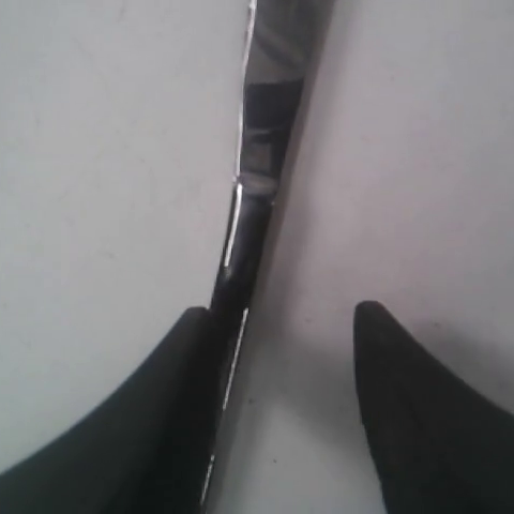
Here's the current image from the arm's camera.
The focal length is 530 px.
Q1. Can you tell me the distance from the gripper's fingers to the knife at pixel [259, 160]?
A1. 5.1cm

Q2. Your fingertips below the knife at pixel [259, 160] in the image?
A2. yes

